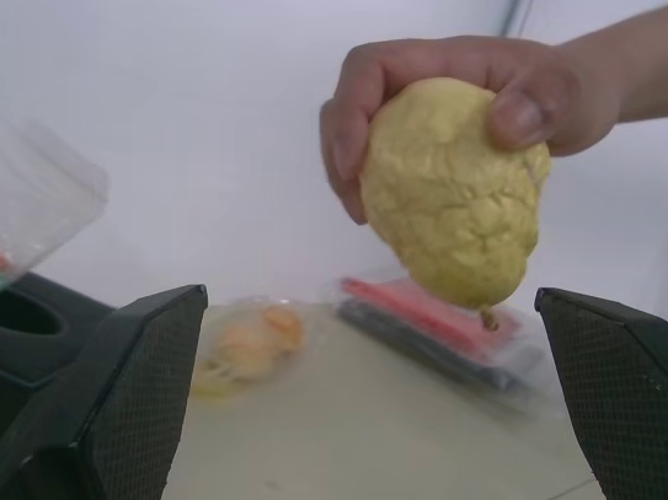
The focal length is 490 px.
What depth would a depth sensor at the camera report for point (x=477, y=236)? Approximately 0.138 meters.
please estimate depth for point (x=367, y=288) Maybe 0.721 meters.
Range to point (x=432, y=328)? Roughly 0.650 meters.
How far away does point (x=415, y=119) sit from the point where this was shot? I'd say 0.149 meters.
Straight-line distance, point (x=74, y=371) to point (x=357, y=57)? 0.161 meters
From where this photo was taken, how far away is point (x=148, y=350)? Looks like 0.072 meters.
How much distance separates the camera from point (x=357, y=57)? About 0.189 meters.
